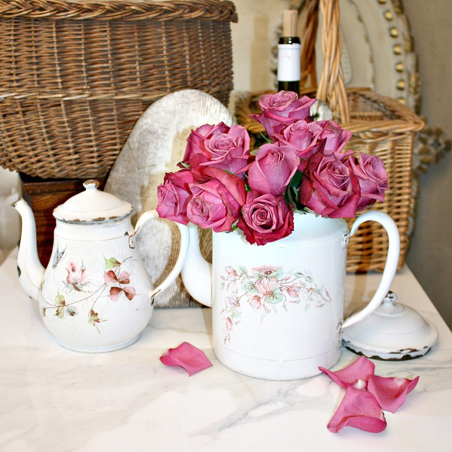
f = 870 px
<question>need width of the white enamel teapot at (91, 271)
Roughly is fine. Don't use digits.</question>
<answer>twenty centimetres</answer>
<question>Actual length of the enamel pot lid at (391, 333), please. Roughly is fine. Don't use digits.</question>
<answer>twelve centimetres</answer>
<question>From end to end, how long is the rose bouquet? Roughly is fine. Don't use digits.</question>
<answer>twenty-four centimetres</answer>
